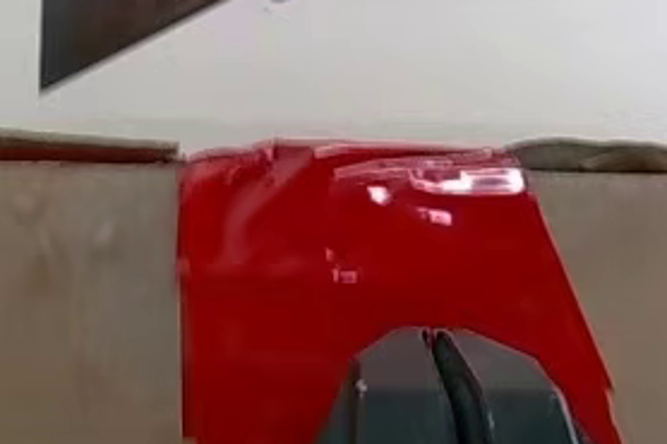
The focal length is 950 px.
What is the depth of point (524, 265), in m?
0.11
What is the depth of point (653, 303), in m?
0.12
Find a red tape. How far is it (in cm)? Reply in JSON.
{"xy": [368, 291], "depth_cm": 10.8}
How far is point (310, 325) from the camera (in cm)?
10.5
